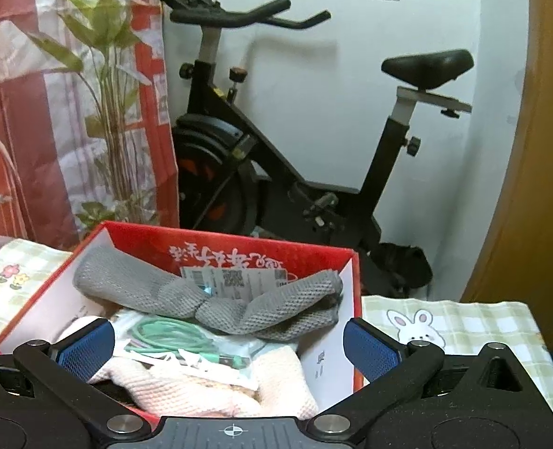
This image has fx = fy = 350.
<question>How far is the surface at (212, 249) from me, looking through this camera?</question>
<answer>0.394 meters</answer>
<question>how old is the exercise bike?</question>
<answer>can't tell from the photo</answer>
<question>For the surface at (446, 272) and the twisted grey knit cloth @ (208, 298), which is farther from the camera?</question>
<answer>the surface at (446, 272)</answer>
<question>Is the red cardboard box @ (236, 241) in front of the pale pink knit cloth @ (194, 389), as seen from the camera? Answer yes or no.</question>
<answer>no</answer>
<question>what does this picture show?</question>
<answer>an open red and white box filled with cloths and plastic-wrapped bits, with a black exercise bike behind it and a gripper in front.</answer>
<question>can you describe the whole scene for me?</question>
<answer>a red and white box holding grey and pale cloths, plus some green and clear plastic items, sits on a light checked fabric with a bunny on it. behind it there's a black exercise bike against a pale wall, with a leafy plant and red patterned fabric on the left. two black gripper fingers with blue pads show at the bottom.</answer>
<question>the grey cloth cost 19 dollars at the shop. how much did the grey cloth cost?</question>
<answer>it cost 19 dollars.</answer>
